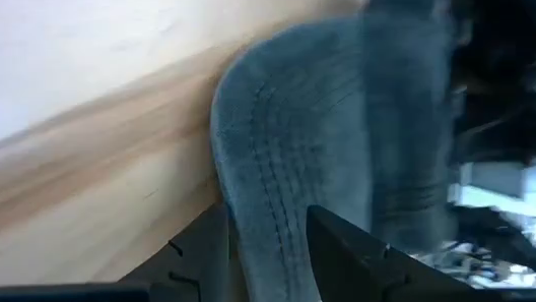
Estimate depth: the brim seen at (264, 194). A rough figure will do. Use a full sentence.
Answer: The brim seen at (264, 194) lies at roughly 140 mm from the camera.
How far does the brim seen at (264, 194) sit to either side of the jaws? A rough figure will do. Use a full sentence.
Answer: For the fingers to line up with the brim seen at (264, 194), the hand should shift 1 mm to the left.
